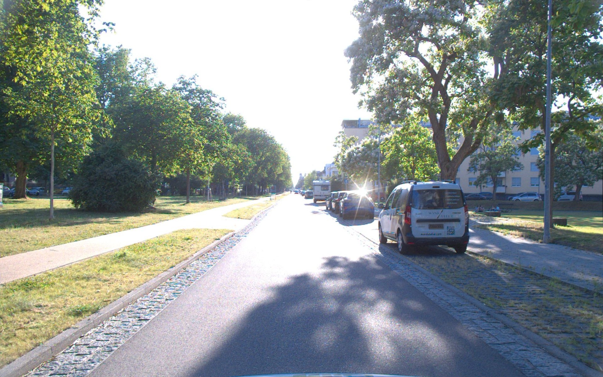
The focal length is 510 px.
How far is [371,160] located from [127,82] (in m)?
47.2

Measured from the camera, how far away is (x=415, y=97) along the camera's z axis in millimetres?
28680

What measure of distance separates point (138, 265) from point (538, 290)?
288 inches

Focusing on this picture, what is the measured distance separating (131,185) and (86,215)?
3.71 m

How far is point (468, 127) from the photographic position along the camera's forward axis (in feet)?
86.9

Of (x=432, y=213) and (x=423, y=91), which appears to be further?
(x=423, y=91)

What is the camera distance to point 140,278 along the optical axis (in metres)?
8.44

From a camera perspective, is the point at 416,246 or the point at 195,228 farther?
the point at 195,228

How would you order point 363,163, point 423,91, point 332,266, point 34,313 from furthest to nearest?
point 363,163, point 423,91, point 332,266, point 34,313

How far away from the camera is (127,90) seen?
74754 mm

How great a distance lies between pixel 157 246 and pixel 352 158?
35.5 meters

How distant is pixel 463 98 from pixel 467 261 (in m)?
22.7

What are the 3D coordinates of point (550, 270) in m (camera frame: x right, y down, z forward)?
(4.60, 1.54, 9.56)

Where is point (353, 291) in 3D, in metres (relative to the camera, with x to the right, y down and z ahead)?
(0.73, 1.55, 7.81)

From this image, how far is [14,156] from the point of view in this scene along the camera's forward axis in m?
42.0

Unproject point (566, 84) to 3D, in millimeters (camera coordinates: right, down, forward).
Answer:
(8117, -2997, 15858)

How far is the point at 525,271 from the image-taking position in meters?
9.77

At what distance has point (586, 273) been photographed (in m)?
9.15

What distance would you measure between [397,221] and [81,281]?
8.09 metres

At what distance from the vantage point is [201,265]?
10808mm

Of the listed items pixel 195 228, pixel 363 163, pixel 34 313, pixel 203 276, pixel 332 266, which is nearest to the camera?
pixel 34 313

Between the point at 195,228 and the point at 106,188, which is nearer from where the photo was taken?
the point at 195,228

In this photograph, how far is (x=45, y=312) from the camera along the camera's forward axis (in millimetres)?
6037
